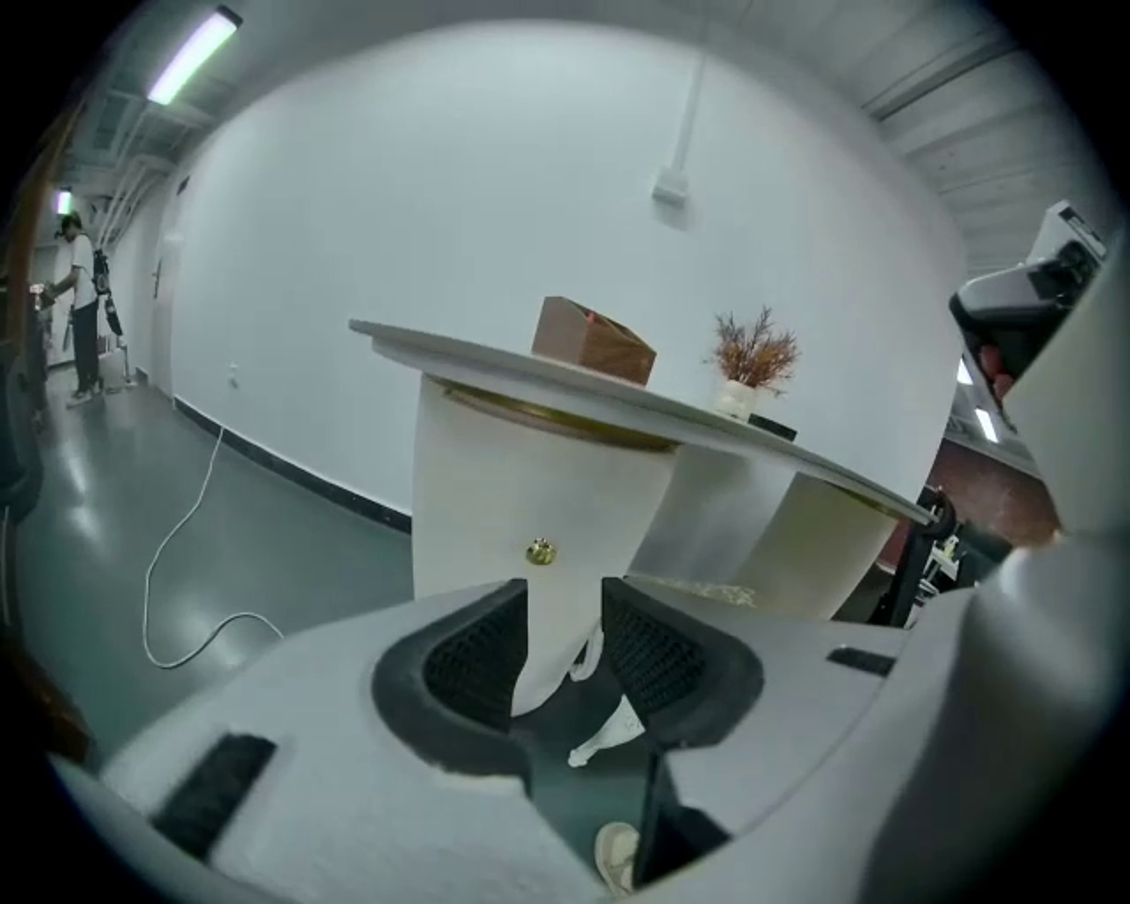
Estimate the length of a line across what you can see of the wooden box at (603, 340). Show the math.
True size ≈ 23.7 cm
Edges: (539, 322), (653, 355)
Size in the image = √((653 - 539)² + (355 - 322)²) = 119 px
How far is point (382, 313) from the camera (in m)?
0.72
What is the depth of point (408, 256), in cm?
66.1
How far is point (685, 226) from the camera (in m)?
0.60
